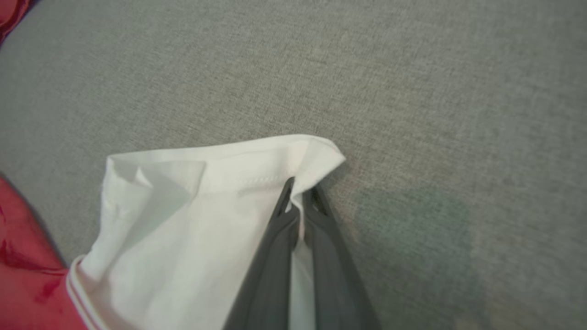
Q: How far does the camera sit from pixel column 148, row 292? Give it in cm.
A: 9.3 cm
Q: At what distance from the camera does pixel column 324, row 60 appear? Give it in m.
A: 0.107 m
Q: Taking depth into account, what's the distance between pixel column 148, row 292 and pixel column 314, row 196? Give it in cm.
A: 8.1 cm
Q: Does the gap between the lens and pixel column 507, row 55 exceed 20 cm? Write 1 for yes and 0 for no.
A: 0
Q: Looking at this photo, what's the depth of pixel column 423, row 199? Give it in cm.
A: 8.3 cm
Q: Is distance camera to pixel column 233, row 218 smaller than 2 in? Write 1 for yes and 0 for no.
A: 0
